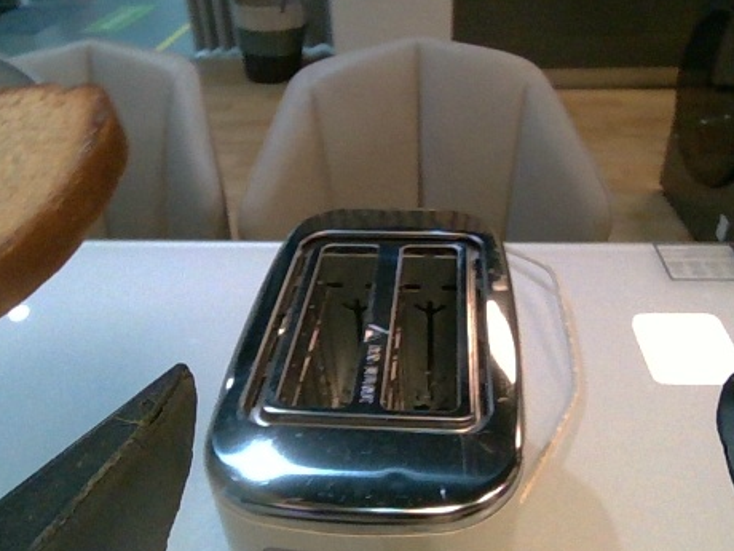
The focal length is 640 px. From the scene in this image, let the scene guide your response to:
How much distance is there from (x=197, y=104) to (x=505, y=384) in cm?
73.9

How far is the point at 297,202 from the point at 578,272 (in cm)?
38.0

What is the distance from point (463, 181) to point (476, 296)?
56.7 centimetres

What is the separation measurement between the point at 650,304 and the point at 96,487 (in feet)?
2.184

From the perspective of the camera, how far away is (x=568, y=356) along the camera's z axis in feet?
1.957

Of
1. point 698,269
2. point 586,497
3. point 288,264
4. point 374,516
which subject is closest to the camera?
point 374,516

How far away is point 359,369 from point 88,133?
0.176 meters

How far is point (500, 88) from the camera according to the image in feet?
2.857

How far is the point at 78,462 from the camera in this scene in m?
0.079

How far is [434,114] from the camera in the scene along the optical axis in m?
0.907

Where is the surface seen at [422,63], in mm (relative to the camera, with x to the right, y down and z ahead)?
(80, -306, 901)

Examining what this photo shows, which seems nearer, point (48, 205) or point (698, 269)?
point (48, 205)

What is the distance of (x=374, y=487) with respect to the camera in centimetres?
27.2

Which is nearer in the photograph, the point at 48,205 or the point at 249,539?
the point at 48,205

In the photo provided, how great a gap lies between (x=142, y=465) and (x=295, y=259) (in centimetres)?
33.4

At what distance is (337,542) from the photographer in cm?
27.8

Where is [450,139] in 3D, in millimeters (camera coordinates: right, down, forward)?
(122, -196, 906)

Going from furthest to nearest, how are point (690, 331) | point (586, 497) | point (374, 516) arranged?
1. point (690, 331)
2. point (586, 497)
3. point (374, 516)

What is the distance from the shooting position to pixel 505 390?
0.311 metres

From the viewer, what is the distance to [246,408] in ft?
1.025

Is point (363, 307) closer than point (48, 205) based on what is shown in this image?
No

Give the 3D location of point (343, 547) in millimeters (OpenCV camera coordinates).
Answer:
(-10, 117, 279)

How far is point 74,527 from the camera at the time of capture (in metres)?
0.071
